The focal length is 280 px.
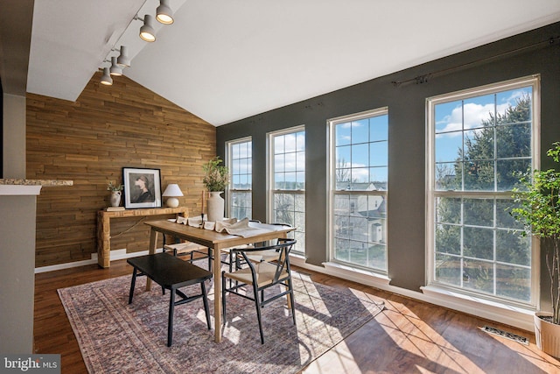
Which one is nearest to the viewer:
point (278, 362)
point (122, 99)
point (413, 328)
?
point (278, 362)

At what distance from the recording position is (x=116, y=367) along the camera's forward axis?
196 centimetres

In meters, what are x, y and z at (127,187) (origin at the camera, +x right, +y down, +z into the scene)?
(-2.68, 0.00, 4.91)

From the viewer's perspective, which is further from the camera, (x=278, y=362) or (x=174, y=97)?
(x=174, y=97)

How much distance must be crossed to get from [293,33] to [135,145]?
139 inches

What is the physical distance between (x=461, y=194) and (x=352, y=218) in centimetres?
136

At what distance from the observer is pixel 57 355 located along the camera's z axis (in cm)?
203

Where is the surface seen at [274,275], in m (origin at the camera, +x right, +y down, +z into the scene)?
(-0.05, 0.78, 2.47)

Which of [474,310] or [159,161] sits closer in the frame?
[474,310]

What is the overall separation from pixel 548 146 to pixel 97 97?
19.4 ft

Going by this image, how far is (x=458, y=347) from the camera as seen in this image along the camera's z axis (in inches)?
87.3

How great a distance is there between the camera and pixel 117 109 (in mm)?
4871

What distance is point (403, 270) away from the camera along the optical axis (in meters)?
3.25

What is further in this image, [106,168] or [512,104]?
[106,168]

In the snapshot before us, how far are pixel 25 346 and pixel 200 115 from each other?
4943mm

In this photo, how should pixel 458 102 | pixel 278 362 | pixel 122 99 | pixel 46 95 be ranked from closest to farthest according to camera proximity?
pixel 278 362 < pixel 458 102 < pixel 46 95 < pixel 122 99

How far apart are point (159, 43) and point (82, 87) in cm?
118

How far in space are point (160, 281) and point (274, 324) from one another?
3.52 ft

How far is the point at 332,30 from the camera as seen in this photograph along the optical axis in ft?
9.66

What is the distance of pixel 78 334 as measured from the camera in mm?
2395

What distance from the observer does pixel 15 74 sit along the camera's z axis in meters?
1.90

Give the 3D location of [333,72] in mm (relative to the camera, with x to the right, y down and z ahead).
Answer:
(694, -1478, 3609)

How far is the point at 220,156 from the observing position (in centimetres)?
609
